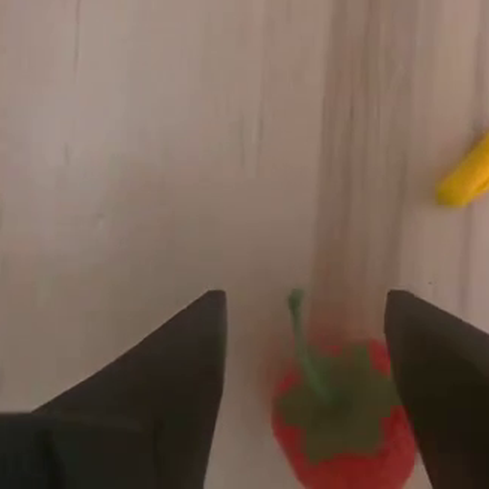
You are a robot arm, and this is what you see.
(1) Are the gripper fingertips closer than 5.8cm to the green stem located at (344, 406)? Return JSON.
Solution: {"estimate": true}
